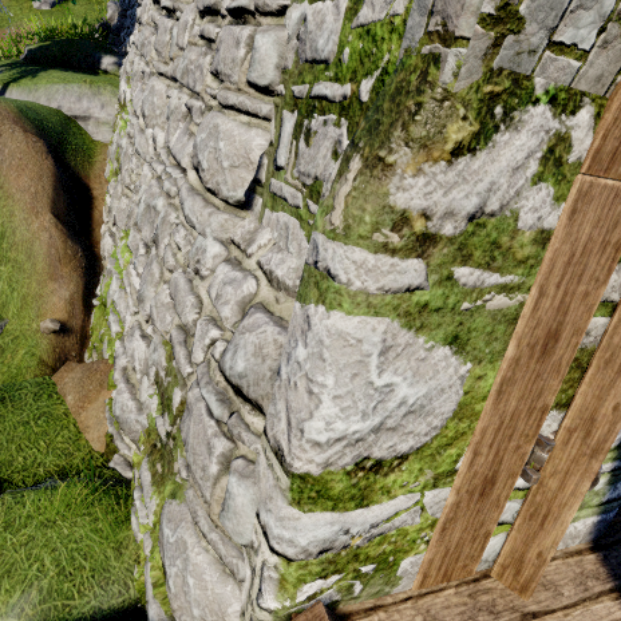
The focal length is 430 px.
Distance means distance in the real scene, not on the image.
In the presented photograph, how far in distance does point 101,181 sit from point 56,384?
3881 millimetres

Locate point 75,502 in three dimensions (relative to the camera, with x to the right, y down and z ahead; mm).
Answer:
(-1891, 1521, 3422)

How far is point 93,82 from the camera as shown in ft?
24.6

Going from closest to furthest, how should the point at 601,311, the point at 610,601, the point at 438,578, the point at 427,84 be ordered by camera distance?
the point at 427,84 → the point at 601,311 → the point at 438,578 → the point at 610,601

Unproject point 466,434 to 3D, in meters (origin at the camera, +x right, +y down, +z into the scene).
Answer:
(0.67, 0.53, 2.03)

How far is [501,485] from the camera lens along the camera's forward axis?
2.31 m

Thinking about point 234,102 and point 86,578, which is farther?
point 86,578

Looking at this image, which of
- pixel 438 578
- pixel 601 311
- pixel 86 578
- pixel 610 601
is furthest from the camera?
pixel 86 578

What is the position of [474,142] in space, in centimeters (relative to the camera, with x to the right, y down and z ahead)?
(51, -53, 135)

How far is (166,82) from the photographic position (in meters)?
4.69

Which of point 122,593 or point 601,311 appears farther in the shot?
point 122,593

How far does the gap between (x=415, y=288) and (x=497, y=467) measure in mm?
1187

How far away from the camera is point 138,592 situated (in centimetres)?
330

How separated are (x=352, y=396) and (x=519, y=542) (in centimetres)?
151

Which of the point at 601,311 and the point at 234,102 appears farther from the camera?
the point at 234,102

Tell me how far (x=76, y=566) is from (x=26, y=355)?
2.84 metres

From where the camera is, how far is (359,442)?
1.77 m

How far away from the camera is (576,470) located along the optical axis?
2.23m

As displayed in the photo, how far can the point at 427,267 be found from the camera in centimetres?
151

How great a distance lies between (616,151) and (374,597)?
226 centimetres

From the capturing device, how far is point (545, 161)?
1504 mm

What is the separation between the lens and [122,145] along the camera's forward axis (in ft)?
19.4

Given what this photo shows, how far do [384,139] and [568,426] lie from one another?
1.68m
